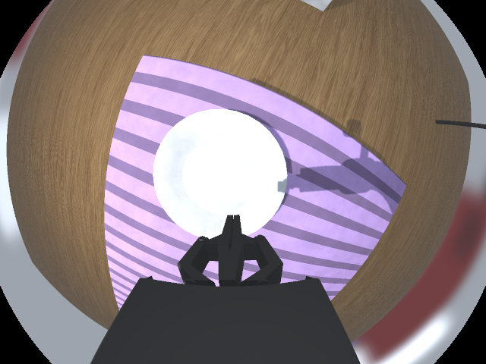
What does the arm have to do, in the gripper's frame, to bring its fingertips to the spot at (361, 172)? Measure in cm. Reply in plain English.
25.8 cm to the right, 2.7 cm up and 13.1 cm forward.
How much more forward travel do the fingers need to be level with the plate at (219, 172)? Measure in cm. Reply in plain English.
Still 12.1 cm.
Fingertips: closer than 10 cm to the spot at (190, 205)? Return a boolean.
False
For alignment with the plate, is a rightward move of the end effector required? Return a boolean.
False
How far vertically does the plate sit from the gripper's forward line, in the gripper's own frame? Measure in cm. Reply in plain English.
2.6 cm up in the wrist view.
